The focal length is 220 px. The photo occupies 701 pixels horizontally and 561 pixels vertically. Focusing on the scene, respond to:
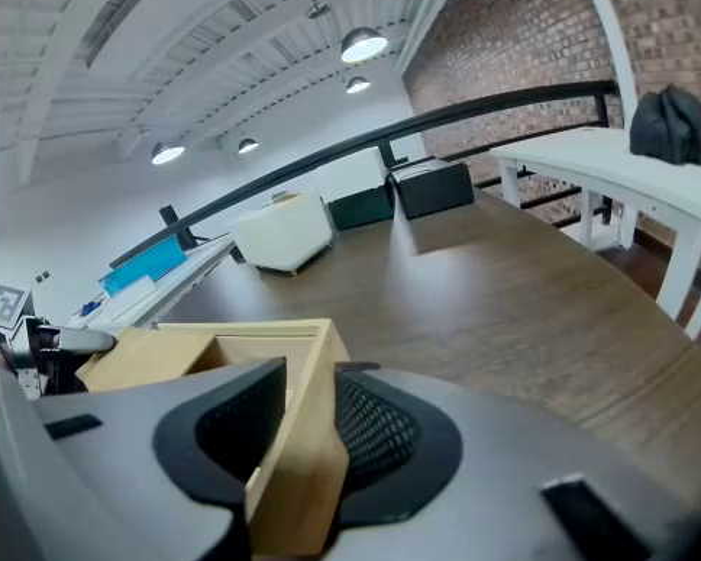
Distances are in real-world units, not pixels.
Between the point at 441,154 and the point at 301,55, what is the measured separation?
148.43 inches

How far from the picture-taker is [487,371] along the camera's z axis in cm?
15.7

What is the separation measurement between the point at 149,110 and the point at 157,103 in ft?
0.686

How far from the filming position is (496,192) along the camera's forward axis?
292.0cm

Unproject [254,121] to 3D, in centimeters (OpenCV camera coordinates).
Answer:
(-267.4, -464.4, 492.3)

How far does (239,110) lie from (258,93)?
600 millimetres

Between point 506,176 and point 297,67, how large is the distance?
4.854m

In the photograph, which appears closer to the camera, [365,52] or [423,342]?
[423,342]

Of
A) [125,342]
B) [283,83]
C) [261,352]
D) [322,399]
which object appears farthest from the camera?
[283,83]

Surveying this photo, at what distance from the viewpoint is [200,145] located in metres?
4.454

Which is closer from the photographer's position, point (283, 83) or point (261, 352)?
point (261, 352)

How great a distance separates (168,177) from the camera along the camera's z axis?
11.842 feet

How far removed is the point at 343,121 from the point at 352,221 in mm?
6188

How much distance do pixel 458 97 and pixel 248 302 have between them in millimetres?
4222

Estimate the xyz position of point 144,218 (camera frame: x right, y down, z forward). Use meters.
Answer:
(-4.163, -1.186, 3.109)

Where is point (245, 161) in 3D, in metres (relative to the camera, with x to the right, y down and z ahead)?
(-3.152, -3.649, 5.563)

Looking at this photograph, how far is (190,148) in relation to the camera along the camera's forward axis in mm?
4116

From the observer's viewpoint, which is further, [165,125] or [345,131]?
[345,131]

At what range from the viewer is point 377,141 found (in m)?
0.949

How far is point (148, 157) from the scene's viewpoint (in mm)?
3002

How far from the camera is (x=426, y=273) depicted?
289mm

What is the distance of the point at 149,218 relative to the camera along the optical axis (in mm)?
3247

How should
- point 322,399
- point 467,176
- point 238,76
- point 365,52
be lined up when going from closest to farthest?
1. point 322,399
2. point 467,176
3. point 365,52
4. point 238,76
